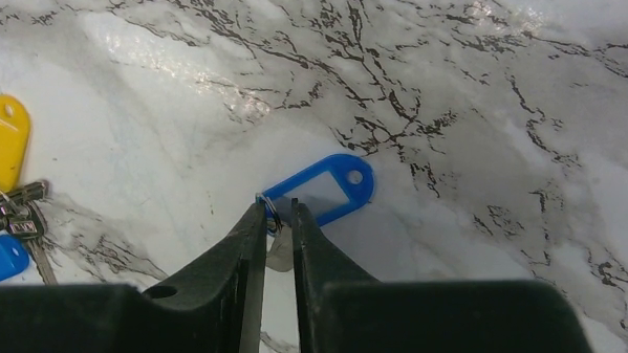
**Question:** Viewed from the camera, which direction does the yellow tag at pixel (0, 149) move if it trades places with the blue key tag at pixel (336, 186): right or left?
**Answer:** Right

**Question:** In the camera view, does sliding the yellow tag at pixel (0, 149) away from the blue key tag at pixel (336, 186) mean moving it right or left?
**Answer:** Left

